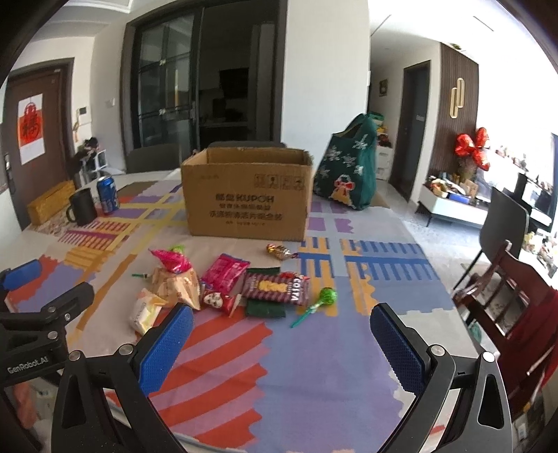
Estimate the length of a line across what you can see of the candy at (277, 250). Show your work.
Actual size ≈ 4.9 cm
Endpoints: (267, 245), (291, 258)
Apparent size = √((291 − 267)² + (258 − 245)²) = 27 px
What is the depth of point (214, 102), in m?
3.06
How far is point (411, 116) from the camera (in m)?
2.61
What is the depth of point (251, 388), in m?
0.18
